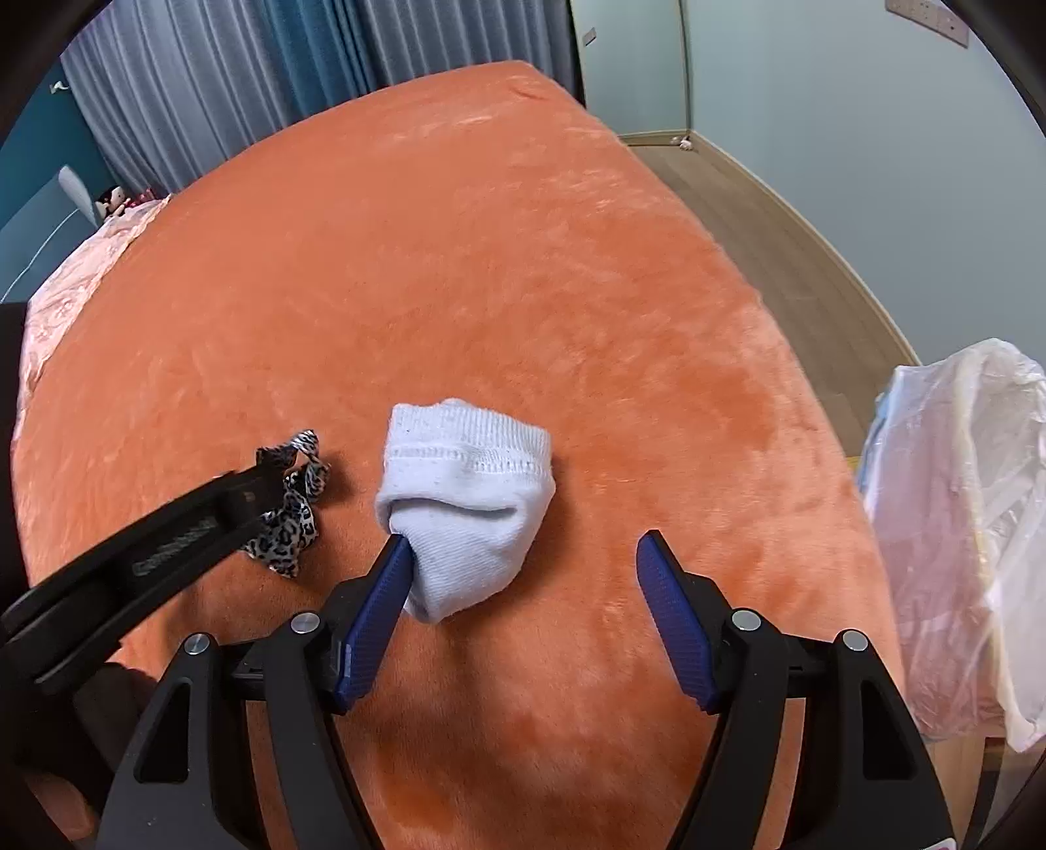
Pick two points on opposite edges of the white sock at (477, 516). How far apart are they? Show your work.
Real size: about 4.8 cm
Edges: (376, 498), (537, 528)
Size in the image = sqrt((537 - 376)^2 + (528 - 498)^2) = 164 px
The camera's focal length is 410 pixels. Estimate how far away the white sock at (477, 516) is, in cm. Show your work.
Depth = focal length * real size / size in the image = 410 * 4.8 / 164 = 12.0 cm
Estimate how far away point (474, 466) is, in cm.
11.6
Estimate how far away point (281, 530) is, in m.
0.136
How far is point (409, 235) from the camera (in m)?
0.261
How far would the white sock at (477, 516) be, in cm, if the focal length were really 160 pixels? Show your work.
Depth = focal length * real size / size in the image = 160 * 4.8 / 164 = 4.7 cm
